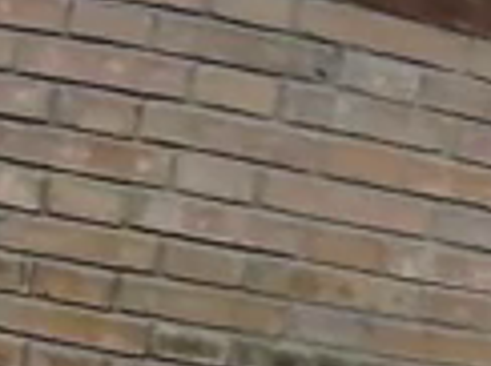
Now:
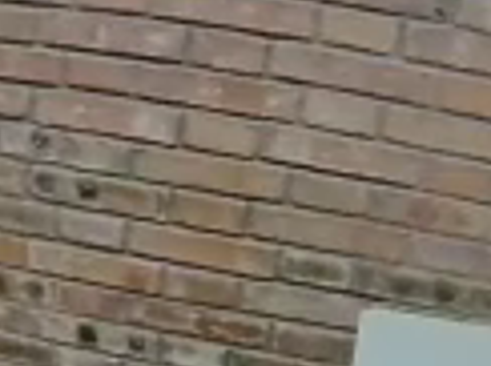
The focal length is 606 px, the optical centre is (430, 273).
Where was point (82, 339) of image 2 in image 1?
out of view
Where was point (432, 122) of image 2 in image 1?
[313, 188]
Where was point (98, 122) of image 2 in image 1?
out of view
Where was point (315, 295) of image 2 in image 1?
out of view
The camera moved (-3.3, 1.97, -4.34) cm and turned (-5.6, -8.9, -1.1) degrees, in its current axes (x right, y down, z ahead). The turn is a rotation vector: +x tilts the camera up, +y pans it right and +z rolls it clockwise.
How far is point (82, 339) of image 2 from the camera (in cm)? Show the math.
In image 1: out of view, so can't triangulate
Depth by eye ≈ 93.2 cm
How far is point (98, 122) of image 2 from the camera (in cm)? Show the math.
In image 1: out of view, so can't triangulate
Depth by eye ≈ 83.4 cm
